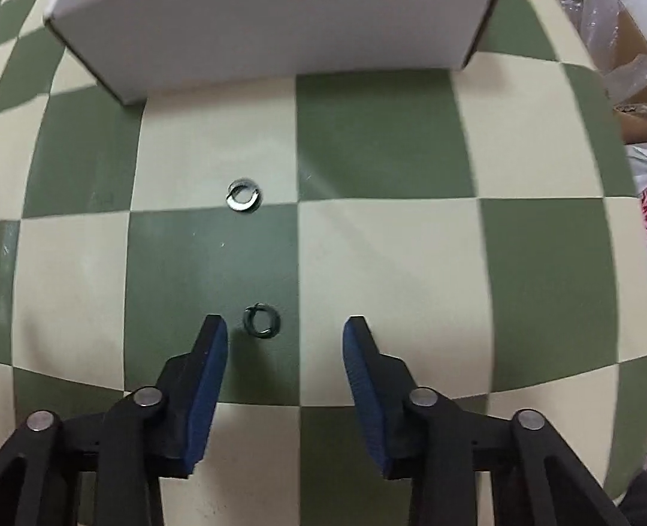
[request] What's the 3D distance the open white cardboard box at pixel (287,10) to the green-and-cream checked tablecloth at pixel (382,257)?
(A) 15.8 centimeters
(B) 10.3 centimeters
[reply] B
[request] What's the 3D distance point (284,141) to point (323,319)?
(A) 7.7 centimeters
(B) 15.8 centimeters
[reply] A
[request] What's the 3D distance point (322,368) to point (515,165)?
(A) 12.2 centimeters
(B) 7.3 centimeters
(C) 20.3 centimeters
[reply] A
